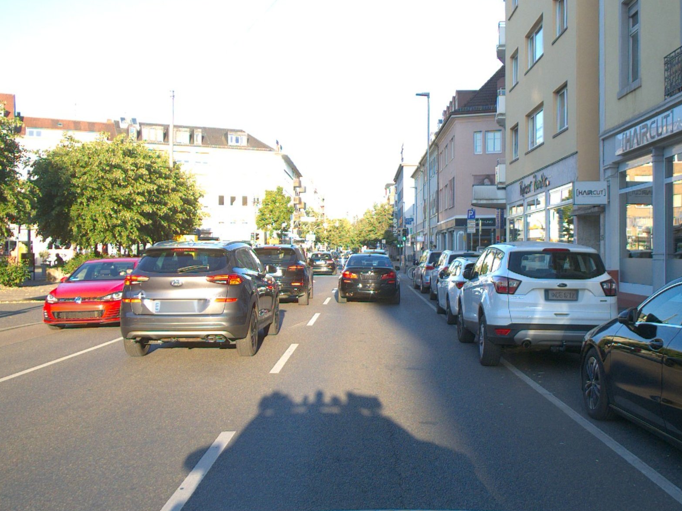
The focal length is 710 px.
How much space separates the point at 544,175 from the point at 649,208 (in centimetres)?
729

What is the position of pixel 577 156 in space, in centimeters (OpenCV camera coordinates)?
(741, -297, 2174)

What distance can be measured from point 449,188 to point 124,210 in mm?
27570

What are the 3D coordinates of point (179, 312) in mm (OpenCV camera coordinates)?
(-2188, 743, 9690)

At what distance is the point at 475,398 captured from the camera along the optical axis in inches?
293

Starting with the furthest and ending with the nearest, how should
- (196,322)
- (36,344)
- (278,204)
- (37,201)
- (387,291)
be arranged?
(278,204)
(37,201)
(387,291)
(36,344)
(196,322)

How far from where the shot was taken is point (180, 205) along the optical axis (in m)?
41.1

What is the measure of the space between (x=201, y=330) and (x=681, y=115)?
10581mm

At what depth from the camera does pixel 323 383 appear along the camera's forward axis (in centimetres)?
837

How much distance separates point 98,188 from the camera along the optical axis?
34.3 metres

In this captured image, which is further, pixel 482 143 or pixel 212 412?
pixel 482 143

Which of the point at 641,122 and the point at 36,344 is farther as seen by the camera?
the point at 641,122

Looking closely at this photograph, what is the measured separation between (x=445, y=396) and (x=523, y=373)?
197 centimetres

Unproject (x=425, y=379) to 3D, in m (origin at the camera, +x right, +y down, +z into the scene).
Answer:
(1.04, 1.46, 8.67)

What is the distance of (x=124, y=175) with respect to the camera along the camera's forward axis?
34716 millimetres

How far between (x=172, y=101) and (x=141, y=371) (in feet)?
123

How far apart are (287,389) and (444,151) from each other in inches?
2098

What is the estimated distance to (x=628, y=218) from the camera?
18322 millimetres

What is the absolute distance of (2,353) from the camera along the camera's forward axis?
1160 cm

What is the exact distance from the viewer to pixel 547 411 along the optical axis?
6852mm

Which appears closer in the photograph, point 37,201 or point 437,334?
point 437,334

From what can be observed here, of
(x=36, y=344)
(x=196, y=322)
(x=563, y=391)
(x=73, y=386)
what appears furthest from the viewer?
(x=36, y=344)

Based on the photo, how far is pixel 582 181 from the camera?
18903 mm
